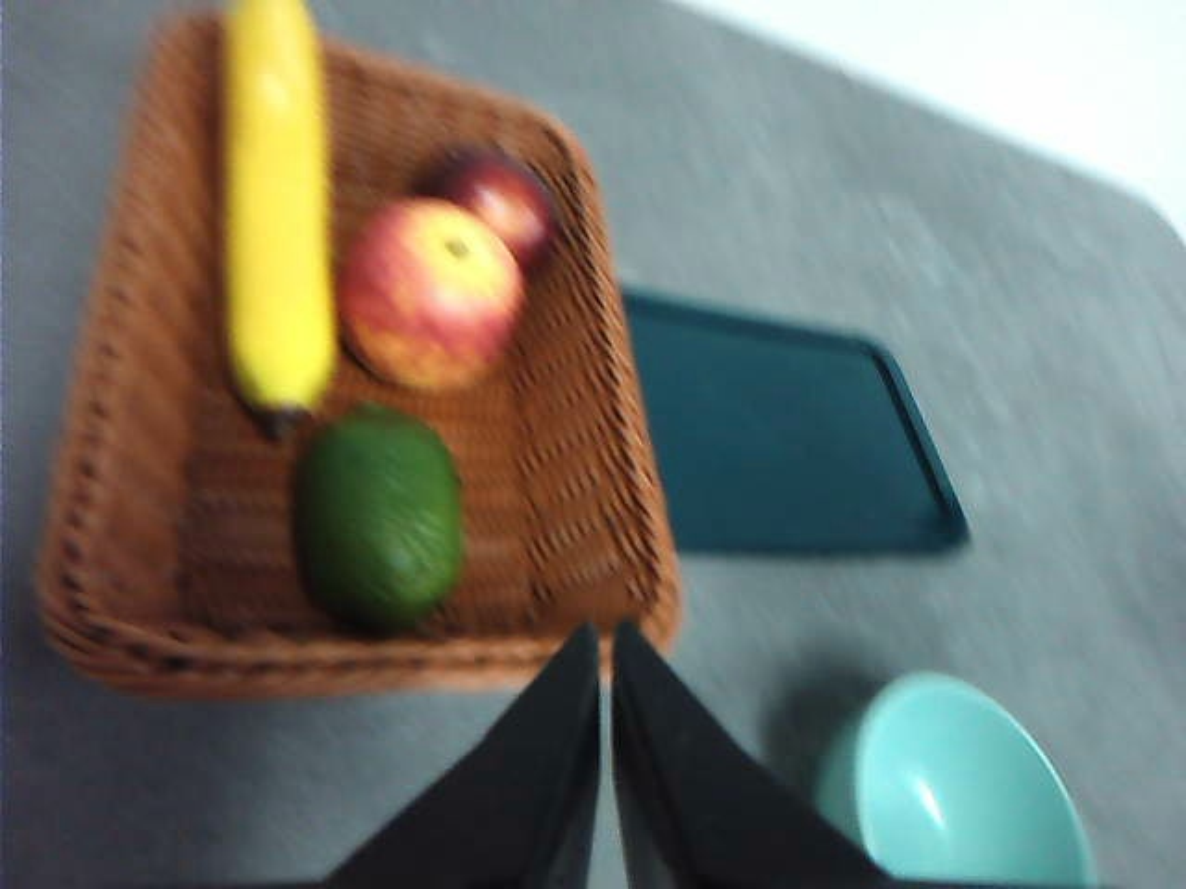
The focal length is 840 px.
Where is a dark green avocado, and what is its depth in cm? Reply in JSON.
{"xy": [380, 517], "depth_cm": 26.9}
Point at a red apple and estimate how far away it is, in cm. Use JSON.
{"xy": [428, 289], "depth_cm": 31.5}
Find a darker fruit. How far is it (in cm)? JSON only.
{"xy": [497, 195], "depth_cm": 35.8}
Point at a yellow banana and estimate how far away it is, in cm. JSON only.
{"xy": [275, 206], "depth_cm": 32.1}
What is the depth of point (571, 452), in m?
0.35
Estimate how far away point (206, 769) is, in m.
0.26
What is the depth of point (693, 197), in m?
0.57
